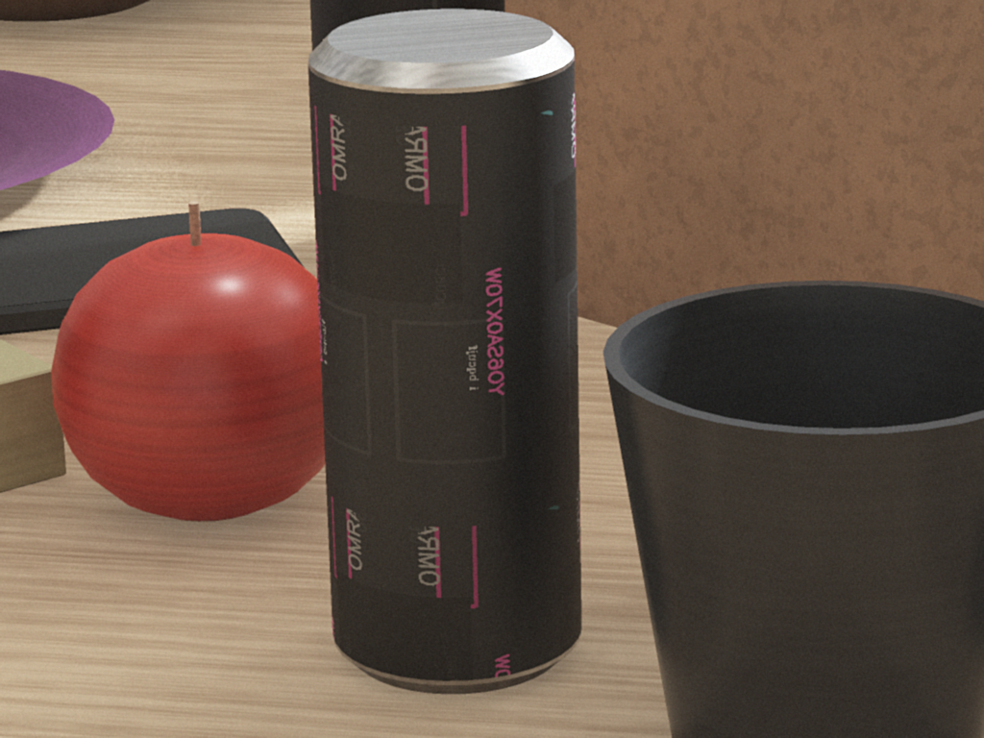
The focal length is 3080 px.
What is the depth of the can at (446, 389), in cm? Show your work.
Physical span ≈ 14.0 cm
Edges: (440, 9), (452, 693)
Span in the image = sqrt((452 - 440)^2 + (693 - 9)^2) = 684 px
Distance from the camera = focal length * physical span / span in the image = 3080 * 14.0 / 684 = 63.0 cm
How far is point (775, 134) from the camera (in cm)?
79.3
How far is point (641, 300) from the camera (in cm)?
84.2
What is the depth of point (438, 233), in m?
0.60
